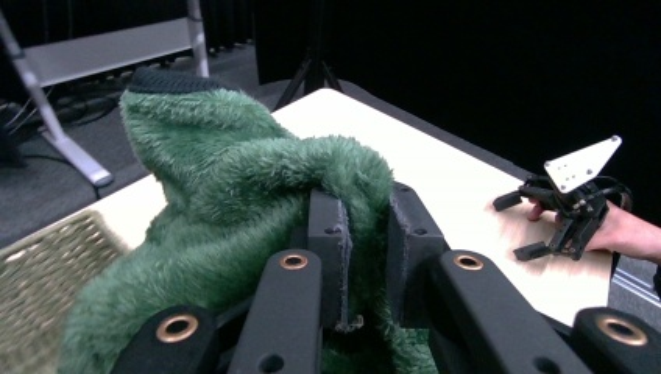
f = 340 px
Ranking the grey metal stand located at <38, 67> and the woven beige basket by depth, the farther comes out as the grey metal stand.
